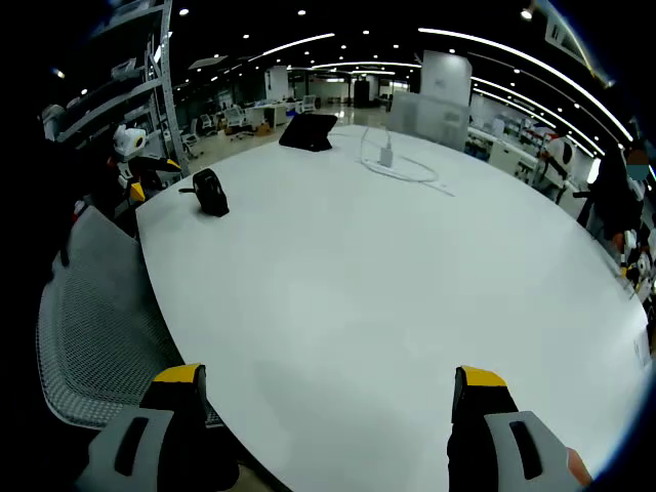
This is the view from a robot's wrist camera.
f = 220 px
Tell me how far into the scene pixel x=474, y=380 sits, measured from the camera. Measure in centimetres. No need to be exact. It's roughly 8 cm from the lens.
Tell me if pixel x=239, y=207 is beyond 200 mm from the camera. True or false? True
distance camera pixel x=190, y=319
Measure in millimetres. About 225 mm from the camera.
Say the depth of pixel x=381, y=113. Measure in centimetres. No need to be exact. Maybe 433 cm.
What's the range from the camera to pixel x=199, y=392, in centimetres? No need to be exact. Its depth is about 8 cm.
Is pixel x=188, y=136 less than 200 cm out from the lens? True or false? False
